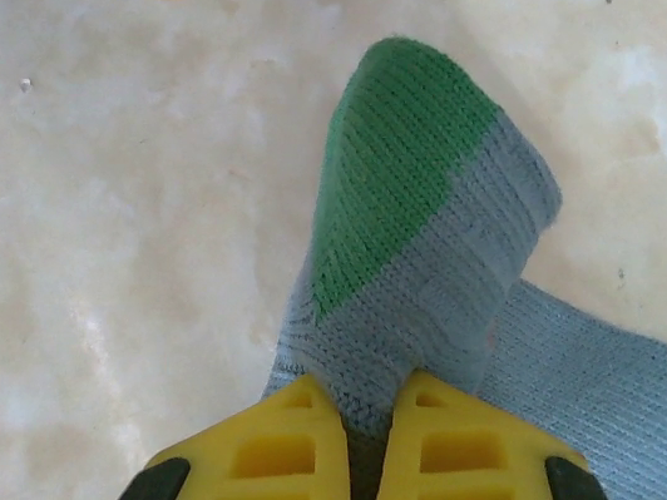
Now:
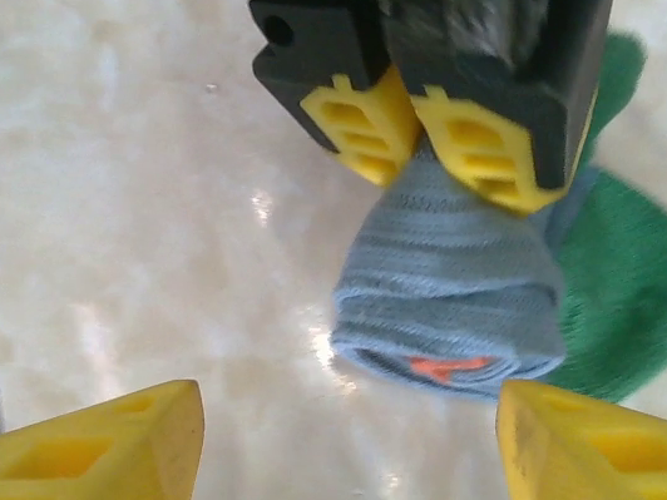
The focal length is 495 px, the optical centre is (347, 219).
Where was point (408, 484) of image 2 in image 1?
out of view
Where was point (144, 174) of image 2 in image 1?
out of view
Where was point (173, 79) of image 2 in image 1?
out of view
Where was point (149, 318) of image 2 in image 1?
out of view
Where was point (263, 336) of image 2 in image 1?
[78, 398]
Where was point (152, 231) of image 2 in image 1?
out of view
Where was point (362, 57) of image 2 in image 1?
moved
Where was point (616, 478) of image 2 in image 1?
on the gripper
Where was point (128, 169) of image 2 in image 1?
out of view
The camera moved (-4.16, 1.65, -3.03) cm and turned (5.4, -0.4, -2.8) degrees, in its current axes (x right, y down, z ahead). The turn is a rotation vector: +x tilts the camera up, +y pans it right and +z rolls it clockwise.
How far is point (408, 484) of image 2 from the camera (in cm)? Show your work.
Same point in image 1: out of view, so can't triangulate
Depth by eye ≈ 12.8 cm
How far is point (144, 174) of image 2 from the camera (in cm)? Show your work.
Same point in image 1: out of view, so can't triangulate
Depth by eye ≈ 16.2 cm
